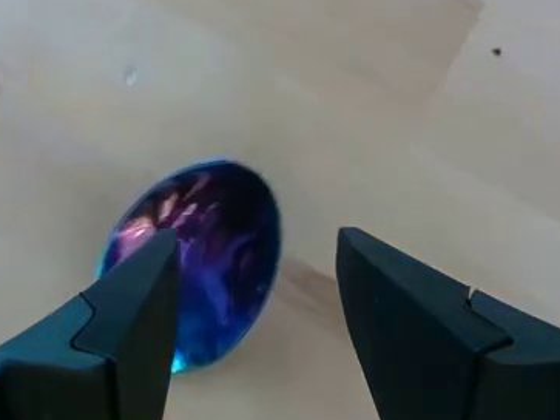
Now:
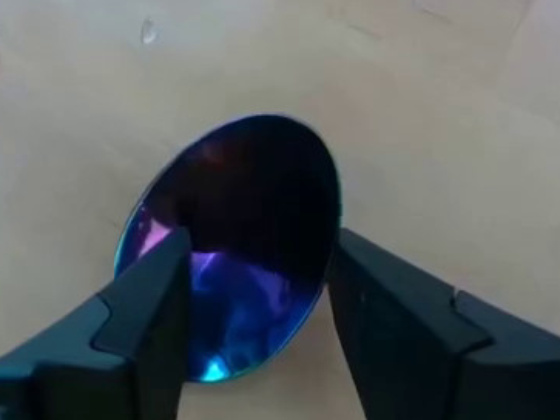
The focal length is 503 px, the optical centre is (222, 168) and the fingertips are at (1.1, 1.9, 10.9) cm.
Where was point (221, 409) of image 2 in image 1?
[182, 399]
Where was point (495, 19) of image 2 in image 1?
[421, 80]
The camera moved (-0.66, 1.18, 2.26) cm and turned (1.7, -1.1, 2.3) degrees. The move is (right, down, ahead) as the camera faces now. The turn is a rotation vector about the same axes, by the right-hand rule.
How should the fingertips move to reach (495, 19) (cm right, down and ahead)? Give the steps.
In image 1: (421, 80)
Lens distortion: small
Without the rotation = (421, 80) rotated by (-1.7, 1.1, -2.3) degrees = (428, 87)
Disparity in y = 87 - 19 = 68 px
Pixels from centre = 87 - 168 = -81 px
Depth = (focal length * move down - pixels from centre * move ahead) / disparity = (503 * 1.18 - (-81) * 2.26) / 68 = (593.54 - (-183.06)) / 68 = 776.6 / 68 = 11.4 cm
Right of the camera = (x - centre x) * depth / focal length = (495 - 222) * 11.4 / 503 = 6.2 cm
Down from the camera = (y - centre y) * depth / focal length = (19 - 168) * 11.4 / 503 = -3.4 cm
From the fingertips = (right, down, depth) - fingertips = (6.2, -3.4, 11.4) - (1.1, 1.9, 10.9) = (5.1, -5.3, 0.5) cm
Between the fingers? no
